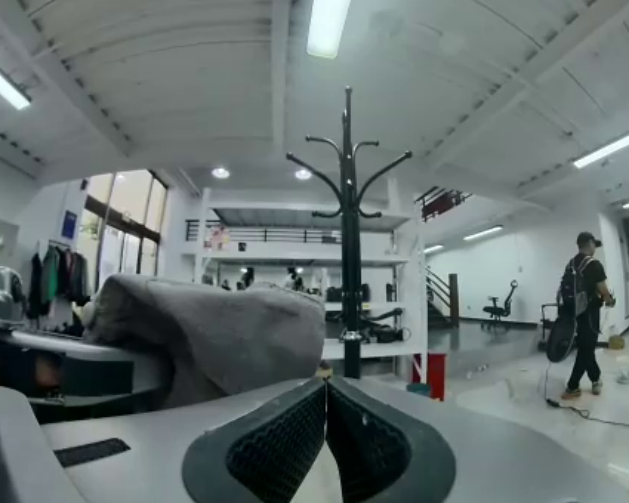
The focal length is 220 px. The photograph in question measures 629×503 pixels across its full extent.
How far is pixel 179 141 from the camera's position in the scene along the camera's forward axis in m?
2.261

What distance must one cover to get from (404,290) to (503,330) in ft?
12.693

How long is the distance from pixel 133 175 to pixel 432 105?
6297 mm

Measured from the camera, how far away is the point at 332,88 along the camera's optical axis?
173.0 cm

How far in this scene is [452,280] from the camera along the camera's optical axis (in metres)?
4.301

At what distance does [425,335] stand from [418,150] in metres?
2.166

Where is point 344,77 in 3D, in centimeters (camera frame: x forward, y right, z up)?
(161.5, 22.6, 145.3)

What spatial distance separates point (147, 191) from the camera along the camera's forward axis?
5318mm

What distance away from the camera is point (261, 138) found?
2353 millimetres

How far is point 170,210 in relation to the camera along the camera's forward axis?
607.7cm

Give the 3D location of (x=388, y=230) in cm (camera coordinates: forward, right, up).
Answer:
(242.6, 82.9, 25.0)

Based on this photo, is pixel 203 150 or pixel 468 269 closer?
pixel 203 150

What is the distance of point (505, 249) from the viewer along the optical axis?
3799 mm

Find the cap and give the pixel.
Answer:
(585,238)

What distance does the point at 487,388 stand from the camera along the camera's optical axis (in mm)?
1831

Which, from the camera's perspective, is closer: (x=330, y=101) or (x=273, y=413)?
(x=273, y=413)

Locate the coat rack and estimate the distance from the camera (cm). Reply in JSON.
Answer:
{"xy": [351, 234], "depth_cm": 62.7}

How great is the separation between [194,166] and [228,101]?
951 mm

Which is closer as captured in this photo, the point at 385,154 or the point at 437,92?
the point at 437,92
